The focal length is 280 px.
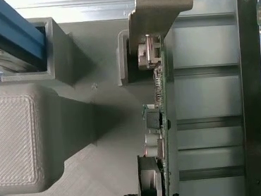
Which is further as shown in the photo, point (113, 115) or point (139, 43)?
point (113, 115)

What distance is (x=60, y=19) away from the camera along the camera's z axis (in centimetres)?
22.1

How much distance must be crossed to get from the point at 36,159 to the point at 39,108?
13 mm

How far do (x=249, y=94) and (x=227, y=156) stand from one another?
0.051 m

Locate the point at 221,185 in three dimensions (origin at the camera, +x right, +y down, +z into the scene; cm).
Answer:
(7.2, 6.8, 21.1)

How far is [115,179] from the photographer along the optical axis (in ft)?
0.681

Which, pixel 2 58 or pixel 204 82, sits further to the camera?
pixel 204 82

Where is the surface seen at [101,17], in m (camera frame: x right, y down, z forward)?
(-0.022, -0.061, 0.220)

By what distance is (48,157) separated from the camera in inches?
2.85

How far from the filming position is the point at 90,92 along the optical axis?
0.696 ft

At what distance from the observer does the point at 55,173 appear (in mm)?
75

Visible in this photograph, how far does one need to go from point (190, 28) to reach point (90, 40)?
77mm

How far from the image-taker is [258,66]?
0.647 ft

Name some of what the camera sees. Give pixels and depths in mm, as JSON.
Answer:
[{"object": "gpu", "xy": [157, 113], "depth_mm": 137}]

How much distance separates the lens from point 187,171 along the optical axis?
213mm

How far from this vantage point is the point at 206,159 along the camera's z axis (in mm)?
213
